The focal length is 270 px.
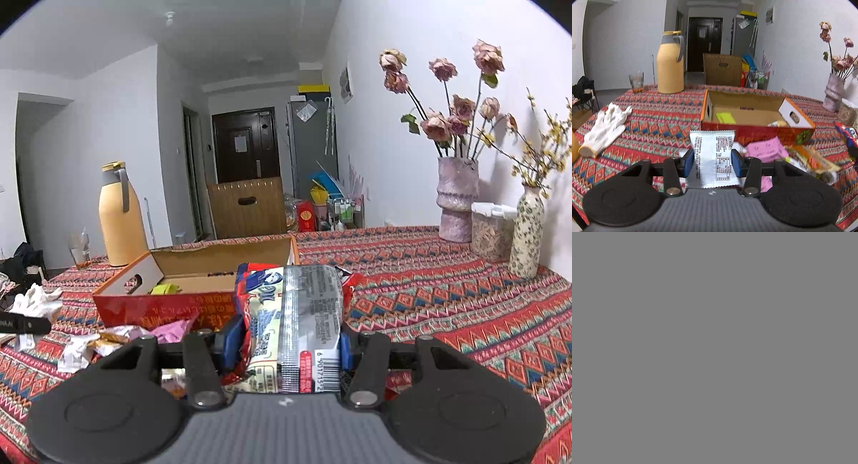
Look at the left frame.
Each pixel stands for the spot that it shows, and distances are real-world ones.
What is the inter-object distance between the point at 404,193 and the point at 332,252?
0.909 meters

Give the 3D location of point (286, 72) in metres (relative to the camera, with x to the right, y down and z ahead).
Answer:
(-0.014, -3.261, 3.855)

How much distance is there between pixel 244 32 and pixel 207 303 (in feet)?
11.486

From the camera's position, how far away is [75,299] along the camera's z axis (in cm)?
48.3

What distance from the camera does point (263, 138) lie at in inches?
181.27

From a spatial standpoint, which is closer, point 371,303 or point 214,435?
point 214,435

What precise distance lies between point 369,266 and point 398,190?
103.8 cm

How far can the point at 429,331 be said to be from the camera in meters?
0.308

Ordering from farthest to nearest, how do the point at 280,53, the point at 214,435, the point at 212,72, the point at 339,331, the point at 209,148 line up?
the point at 209,148 → the point at 212,72 → the point at 280,53 → the point at 339,331 → the point at 214,435

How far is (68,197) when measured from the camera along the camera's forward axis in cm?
259.7

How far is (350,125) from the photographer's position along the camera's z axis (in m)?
2.215

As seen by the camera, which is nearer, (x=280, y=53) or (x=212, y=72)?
(x=280, y=53)

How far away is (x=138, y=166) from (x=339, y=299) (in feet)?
10.428

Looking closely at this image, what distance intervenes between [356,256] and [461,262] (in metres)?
0.251

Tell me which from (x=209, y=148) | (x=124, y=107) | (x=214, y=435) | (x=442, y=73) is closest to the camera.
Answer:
(x=214, y=435)

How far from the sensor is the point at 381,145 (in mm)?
1536

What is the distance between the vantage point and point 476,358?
24.0 centimetres

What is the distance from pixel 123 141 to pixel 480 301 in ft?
11.070

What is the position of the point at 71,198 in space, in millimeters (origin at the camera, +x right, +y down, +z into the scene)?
(-2858, -793, 2607)

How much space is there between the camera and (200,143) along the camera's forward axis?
388.9cm

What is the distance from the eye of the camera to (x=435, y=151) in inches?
35.88

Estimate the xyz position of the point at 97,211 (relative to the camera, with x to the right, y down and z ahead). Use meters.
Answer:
(-2.407, -0.598, 2.703)

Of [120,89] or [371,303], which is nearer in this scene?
[371,303]
